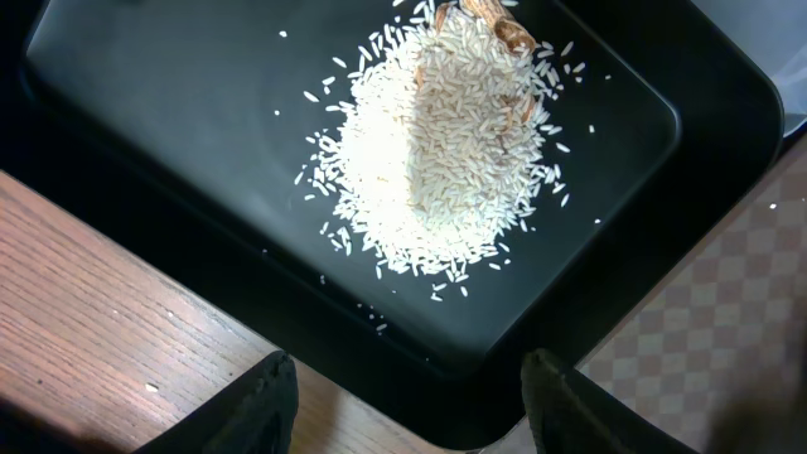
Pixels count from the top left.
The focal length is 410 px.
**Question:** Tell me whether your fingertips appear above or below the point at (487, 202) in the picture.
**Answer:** below

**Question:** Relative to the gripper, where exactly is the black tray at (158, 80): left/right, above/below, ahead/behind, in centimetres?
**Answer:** left: 10.7; up: 5.2; forward: 11.5

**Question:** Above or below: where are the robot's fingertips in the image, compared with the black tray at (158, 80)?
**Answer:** below

